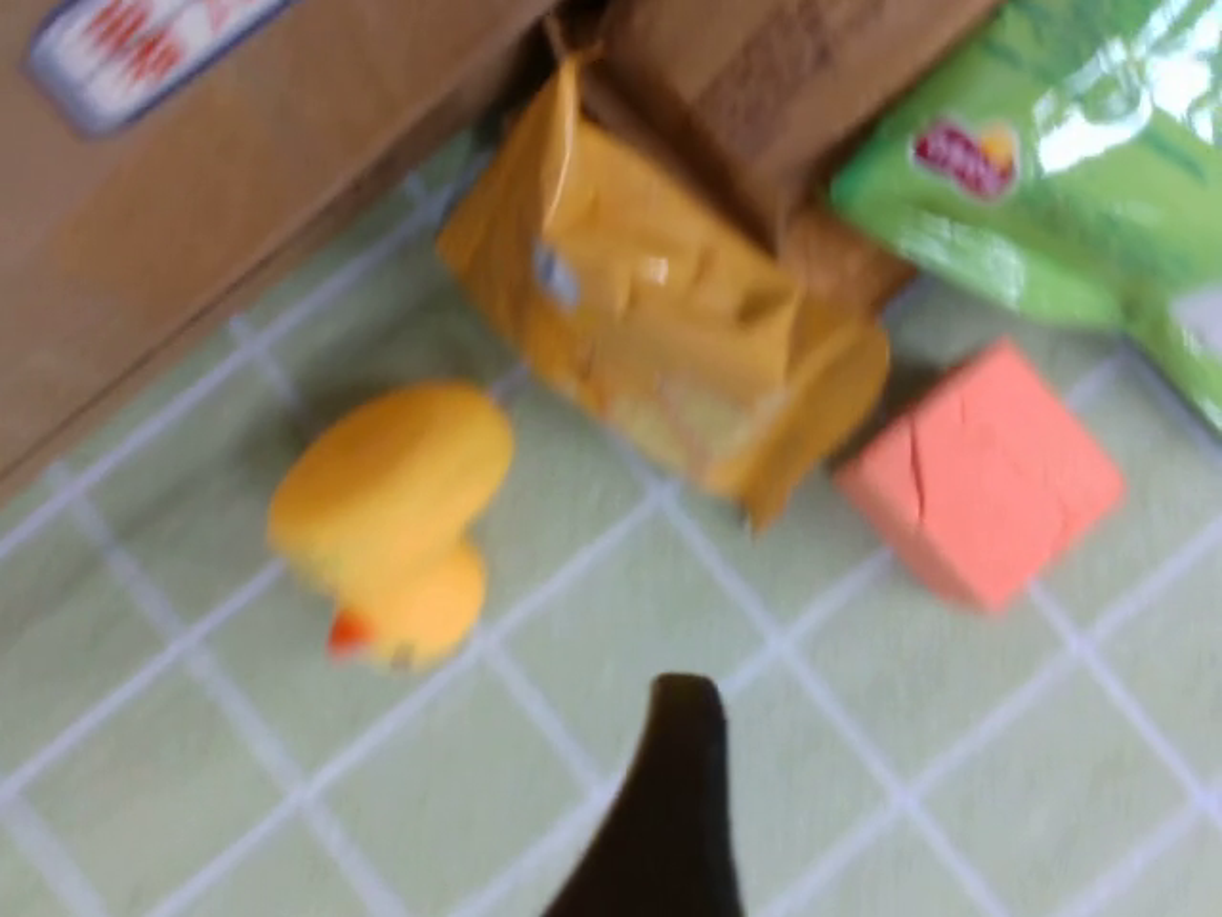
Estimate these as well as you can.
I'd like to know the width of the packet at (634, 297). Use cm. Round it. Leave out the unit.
4
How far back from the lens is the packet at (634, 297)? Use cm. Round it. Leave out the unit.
20
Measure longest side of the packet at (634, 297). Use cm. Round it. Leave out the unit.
8
